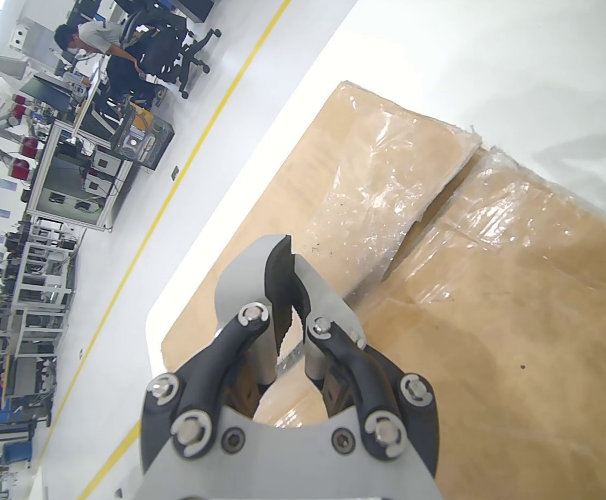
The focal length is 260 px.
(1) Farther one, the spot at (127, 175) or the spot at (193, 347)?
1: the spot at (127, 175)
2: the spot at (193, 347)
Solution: 1
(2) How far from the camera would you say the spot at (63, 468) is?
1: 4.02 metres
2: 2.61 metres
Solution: 2
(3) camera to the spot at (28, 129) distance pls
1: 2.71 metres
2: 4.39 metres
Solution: 1
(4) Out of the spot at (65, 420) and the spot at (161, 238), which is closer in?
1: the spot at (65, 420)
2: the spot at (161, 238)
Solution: 2
